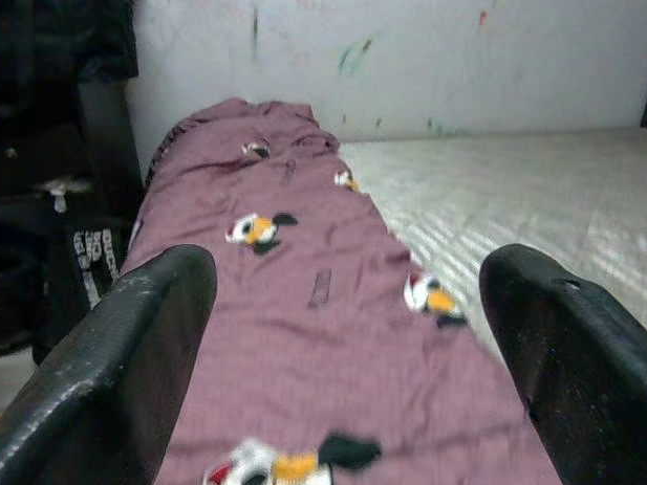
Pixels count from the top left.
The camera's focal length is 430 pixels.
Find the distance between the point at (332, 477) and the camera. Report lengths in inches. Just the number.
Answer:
12.7
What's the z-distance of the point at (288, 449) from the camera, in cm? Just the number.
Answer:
34.4
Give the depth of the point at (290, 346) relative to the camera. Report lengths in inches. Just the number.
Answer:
18.4
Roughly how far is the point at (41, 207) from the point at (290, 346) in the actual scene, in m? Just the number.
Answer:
0.836
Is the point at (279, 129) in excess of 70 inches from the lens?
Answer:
No
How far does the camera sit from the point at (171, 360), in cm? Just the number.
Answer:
7.6
